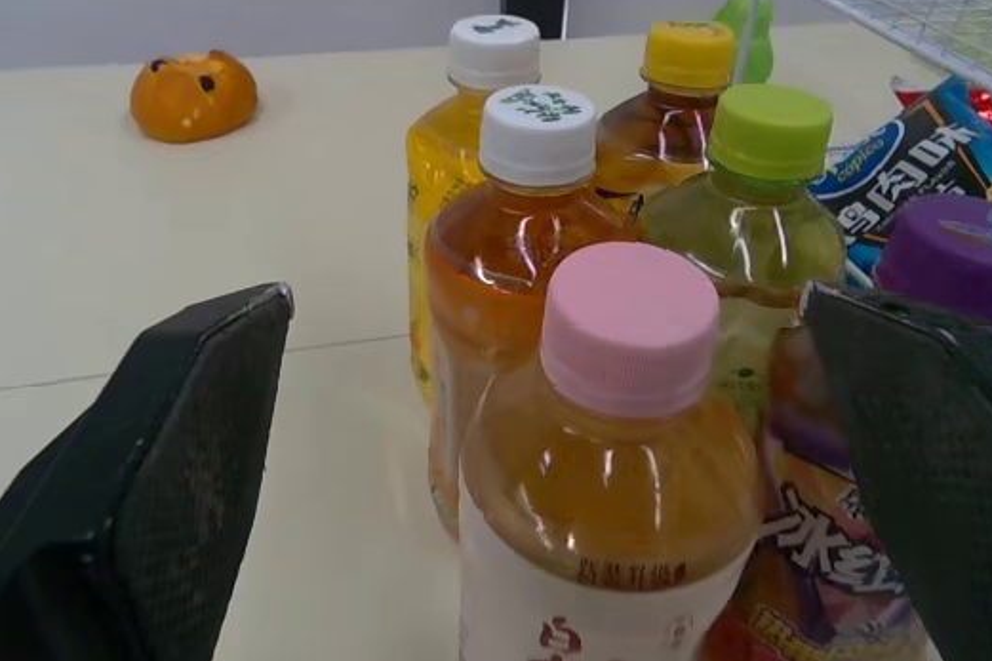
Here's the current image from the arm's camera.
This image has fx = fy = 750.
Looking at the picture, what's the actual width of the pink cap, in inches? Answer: approximately 1.1 inches
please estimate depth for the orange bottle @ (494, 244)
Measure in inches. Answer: approximately 7.6 inches
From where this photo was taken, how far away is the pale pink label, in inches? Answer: approximately 5.8 inches
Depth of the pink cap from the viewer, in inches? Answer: approximately 5.0 inches
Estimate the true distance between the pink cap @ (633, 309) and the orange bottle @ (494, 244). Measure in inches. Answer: approximately 2.8 inches
